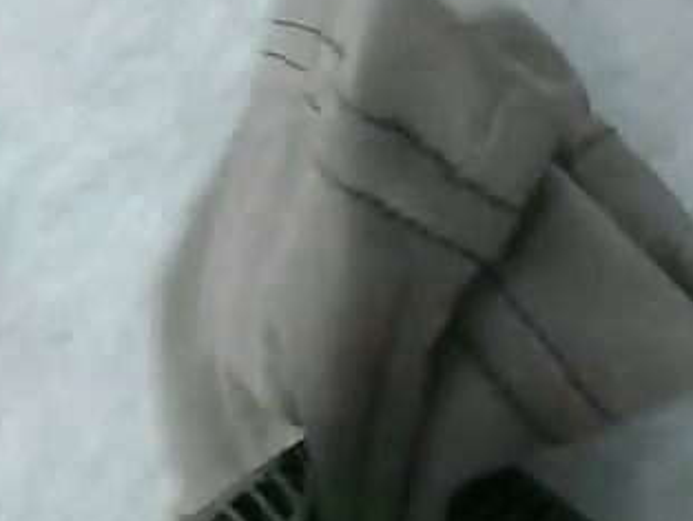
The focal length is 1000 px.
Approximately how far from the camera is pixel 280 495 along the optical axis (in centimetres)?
11.9

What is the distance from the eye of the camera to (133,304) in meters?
0.265

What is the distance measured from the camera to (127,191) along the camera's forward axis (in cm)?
26.8

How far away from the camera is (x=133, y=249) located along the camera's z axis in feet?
0.871

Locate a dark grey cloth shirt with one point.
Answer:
(443, 231)

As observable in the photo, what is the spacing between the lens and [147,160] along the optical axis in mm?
264

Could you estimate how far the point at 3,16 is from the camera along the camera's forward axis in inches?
11.88

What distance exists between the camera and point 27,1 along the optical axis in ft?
0.969

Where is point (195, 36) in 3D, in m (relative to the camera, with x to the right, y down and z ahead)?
(-0.037, -0.055, 0.256)

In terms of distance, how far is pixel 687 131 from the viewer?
0.591ft

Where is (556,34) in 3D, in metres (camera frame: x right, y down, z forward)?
(0.041, -0.045, 0.197)
